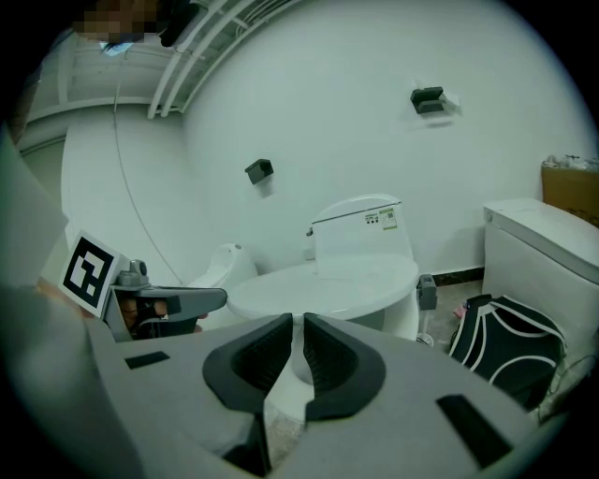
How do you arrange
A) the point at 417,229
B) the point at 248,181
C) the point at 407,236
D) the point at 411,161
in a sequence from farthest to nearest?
the point at 248,181, the point at 417,229, the point at 411,161, the point at 407,236

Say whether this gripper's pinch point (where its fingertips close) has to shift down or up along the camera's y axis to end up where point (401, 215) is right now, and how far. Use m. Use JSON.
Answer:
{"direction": "up", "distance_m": 0.137}

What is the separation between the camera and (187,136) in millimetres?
1351

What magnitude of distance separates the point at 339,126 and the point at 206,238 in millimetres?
1747

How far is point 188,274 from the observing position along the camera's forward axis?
1309mm

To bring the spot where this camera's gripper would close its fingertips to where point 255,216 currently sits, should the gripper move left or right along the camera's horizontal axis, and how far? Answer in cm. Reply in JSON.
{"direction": "left", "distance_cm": 37.4}

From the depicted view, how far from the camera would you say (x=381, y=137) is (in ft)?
1.94

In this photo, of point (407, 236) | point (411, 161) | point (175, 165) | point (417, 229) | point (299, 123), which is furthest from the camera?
point (175, 165)

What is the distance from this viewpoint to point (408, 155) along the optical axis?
560 millimetres

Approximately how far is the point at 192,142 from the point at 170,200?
31.66 inches

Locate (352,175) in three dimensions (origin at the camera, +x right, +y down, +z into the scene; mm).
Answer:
(307, -371, 737)

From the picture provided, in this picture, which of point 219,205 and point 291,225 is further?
point 219,205

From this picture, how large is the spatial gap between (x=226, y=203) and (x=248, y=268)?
0.73 m

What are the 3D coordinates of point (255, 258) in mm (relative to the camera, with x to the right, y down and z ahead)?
(-437, 186, 1372)

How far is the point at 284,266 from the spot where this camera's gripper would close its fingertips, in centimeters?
113.2

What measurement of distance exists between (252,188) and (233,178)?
0.26 metres

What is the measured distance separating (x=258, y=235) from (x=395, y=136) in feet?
3.98

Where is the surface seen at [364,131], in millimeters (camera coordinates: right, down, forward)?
(361, -596, 618)

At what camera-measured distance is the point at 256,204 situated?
113.9 cm

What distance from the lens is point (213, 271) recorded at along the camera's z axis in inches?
41.10

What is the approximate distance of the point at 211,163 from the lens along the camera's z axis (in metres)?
1.25

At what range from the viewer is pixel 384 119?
1.789ft

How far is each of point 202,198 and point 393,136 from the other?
1945 mm

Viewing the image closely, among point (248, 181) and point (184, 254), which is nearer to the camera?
point (248, 181)

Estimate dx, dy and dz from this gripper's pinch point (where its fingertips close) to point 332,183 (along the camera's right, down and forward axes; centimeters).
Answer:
(21.3, -39.4, 70.0)

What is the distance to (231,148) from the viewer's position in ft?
3.52

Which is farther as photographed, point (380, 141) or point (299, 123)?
point (299, 123)
